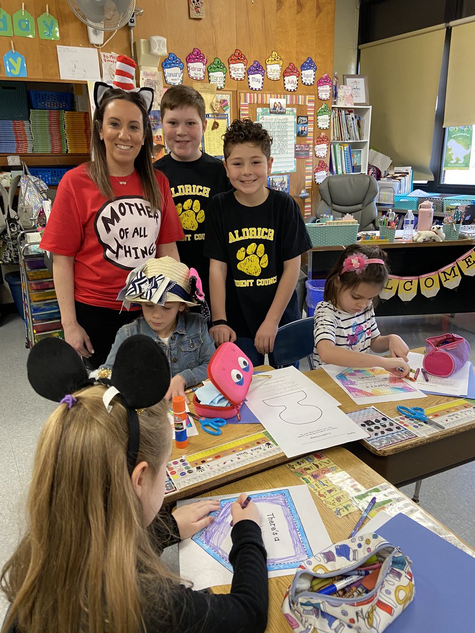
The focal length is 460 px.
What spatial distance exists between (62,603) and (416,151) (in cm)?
630

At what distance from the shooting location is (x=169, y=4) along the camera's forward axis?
147 inches

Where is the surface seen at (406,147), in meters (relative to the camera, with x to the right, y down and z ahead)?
(2.19, -2.19, 5.92)

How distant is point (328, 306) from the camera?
1.79 metres

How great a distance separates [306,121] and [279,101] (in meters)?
0.41

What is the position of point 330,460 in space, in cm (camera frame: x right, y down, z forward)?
(22, 35, 110)

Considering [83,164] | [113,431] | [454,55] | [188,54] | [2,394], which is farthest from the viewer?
[454,55]

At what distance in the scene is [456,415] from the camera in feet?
4.19

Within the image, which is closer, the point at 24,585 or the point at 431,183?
the point at 24,585

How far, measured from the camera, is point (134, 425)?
656 millimetres

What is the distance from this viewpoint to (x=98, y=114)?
5.21 ft

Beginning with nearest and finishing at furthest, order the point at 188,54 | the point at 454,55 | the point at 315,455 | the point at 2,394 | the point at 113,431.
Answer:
the point at 113,431, the point at 315,455, the point at 2,394, the point at 188,54, the point at 454,55

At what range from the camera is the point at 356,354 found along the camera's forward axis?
158 cm

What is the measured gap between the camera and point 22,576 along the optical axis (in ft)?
2.30

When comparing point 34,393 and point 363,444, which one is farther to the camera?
point 34,393

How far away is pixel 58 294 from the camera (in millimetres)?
1659

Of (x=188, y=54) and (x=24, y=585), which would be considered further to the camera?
(x=188, y=54)

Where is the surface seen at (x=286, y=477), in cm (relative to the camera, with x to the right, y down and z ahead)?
(11, 37, 105)

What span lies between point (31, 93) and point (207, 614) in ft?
13.9

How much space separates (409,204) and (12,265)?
4266 millimetres

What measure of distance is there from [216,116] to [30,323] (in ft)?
8.12

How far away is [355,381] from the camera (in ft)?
4.88

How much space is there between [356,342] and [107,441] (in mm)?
1328
